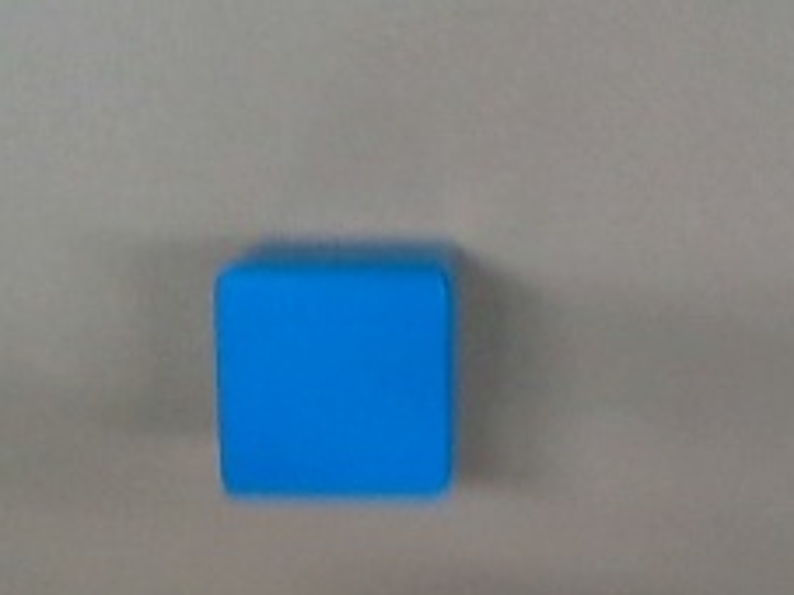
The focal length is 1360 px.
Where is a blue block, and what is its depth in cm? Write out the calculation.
Pixel: (334, 334)
Opposite edges: (218, 371), (452, 371)
Size in pixels = 452 - 218 = 234 px
Real size: about 4.9 cm
Depth = focal length * real size / size in pixels = 1360 * 4.9 / 234 = 28.5 cm
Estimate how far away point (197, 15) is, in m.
0.317
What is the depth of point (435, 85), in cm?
32.1
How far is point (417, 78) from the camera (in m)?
0.321
